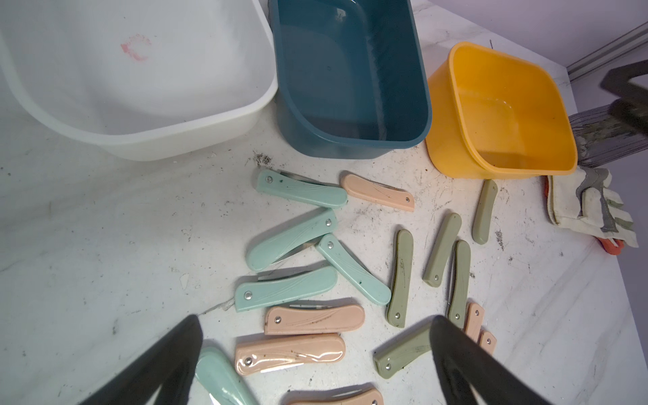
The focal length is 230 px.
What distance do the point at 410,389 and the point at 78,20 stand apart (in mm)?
455

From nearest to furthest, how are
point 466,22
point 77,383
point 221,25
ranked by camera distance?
point 77,383, point 221,25, point 466,22

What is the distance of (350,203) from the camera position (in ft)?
0.85

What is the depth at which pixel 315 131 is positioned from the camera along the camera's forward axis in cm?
18.1

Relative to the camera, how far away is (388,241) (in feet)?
0.88

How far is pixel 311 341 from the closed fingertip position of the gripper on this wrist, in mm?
129

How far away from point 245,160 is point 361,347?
8.30 inches

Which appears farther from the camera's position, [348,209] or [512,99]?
[512,99]

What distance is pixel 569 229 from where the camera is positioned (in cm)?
40.7

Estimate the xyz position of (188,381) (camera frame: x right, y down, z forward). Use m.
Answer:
(-0.049, 0.064, 0.085)

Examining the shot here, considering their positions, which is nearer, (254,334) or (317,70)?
(254,334)

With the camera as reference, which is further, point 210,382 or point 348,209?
point 348,209

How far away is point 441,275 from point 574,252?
32.7 cm

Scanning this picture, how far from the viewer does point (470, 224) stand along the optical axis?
322mm

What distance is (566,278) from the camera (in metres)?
0.38

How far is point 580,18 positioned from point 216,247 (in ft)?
2.48

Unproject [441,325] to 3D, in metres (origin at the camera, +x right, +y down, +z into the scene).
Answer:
(0.048, 0.046, 0.089)

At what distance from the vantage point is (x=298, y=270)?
22.3cm

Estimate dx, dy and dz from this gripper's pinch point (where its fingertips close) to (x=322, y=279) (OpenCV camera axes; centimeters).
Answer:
(0.4, 2.2, 12.6)

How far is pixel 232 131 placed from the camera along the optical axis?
0.633 ft

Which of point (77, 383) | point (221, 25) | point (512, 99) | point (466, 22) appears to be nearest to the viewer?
point (77, 383)

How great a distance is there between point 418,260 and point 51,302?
0.33 meters

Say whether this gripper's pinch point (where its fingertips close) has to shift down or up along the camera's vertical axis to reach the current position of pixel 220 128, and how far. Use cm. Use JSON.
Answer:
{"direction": "up", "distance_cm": 10.1}

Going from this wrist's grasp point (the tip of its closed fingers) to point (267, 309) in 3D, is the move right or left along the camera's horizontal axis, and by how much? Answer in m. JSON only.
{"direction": "left", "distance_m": 0.046}

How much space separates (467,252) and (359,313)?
0.569ft

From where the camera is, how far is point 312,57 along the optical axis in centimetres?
27.6

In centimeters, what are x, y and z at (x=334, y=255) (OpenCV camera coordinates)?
(1.6, 5.3, 22.9)
